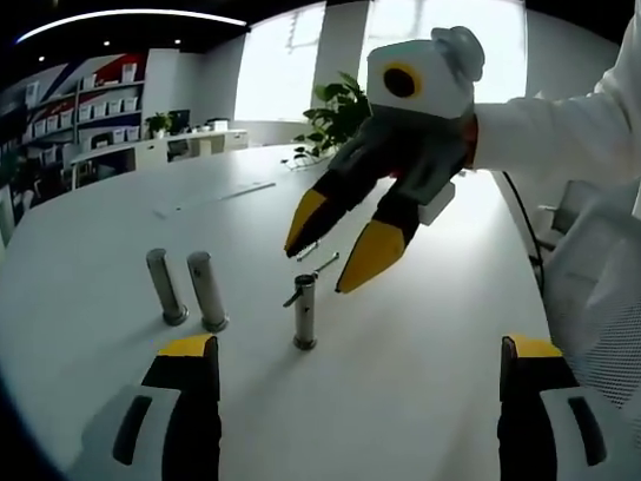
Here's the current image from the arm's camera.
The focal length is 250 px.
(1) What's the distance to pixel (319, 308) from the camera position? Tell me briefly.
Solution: 9.0 inches.
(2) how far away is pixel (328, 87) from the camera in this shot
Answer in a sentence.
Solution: It's about 30.7 inches away.
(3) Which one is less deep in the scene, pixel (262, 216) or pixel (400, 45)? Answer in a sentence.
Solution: Pixel (400, 45) is the nearer one.
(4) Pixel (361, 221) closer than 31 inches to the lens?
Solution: yes
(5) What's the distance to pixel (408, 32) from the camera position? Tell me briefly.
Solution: About 72.5 inches from the camera.
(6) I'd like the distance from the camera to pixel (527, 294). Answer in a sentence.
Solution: It's about 9.4 inches away.
